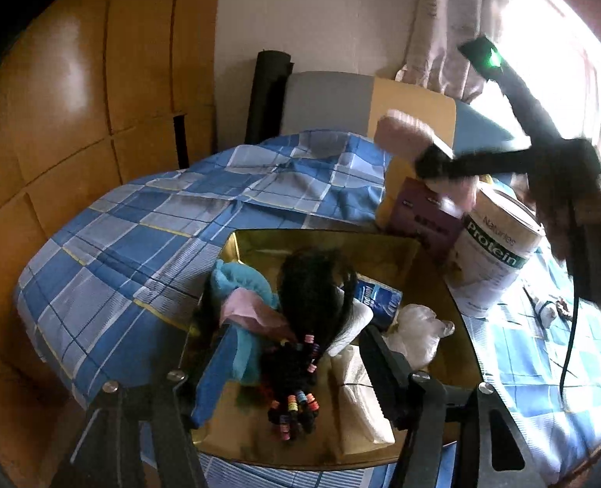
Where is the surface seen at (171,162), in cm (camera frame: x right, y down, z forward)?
(-60.5, -39.9, 96.7)

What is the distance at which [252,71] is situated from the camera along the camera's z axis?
1.032m

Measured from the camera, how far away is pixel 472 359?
16.7 cm

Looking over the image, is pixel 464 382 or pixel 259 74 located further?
pixel 259 74

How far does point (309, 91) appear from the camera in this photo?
2.861ft

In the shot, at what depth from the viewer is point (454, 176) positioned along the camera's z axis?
0.139 m

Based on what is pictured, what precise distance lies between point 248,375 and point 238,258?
0.639 feet

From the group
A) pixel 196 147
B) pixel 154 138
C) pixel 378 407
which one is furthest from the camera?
pixel 196 147

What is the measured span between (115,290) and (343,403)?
1.111ft

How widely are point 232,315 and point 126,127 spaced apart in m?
0.919

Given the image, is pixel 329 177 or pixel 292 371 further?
pixel 329 177

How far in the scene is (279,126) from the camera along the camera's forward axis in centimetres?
100.5

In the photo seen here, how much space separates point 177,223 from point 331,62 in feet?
3.552

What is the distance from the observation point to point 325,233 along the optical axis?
323mm

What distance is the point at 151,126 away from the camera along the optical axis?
771mm

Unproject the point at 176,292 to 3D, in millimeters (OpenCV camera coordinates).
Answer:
(-167, 63, 285)

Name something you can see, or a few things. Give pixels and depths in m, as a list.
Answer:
- gold tray [408, 250]: 0.323 m
- blue packet [377, 301]: 0.247 m
- purple box [424, 216]: 0.291 m
- black hairpiece [315, 289]: 0.190 m
- teal cloth [241, 278]: 0.233 m
- white protein tin [497, 250]: 0.214 m

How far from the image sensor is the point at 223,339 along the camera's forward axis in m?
0.100
